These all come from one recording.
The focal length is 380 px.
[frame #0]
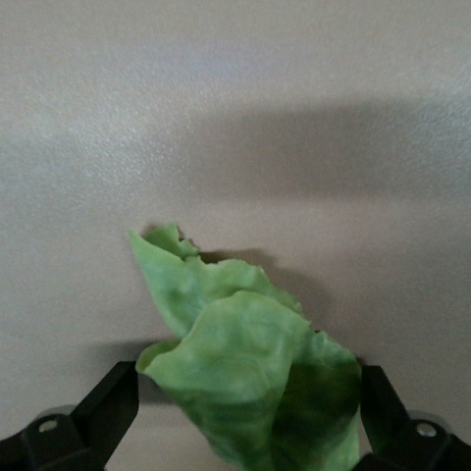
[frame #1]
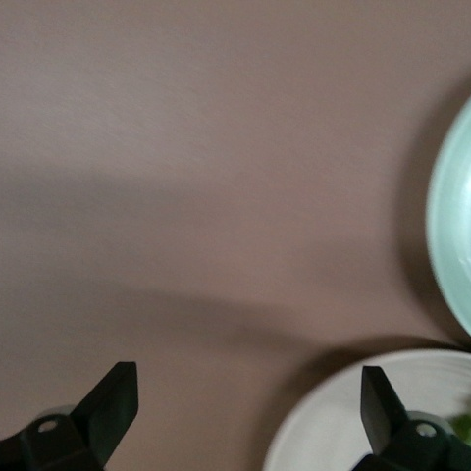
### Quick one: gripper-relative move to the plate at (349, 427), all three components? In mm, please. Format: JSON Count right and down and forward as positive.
{"right_mm": 59, "down_mm": 64, "forward_mm": 71}

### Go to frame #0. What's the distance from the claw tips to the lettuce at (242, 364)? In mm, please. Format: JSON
{"result_mm": 55}

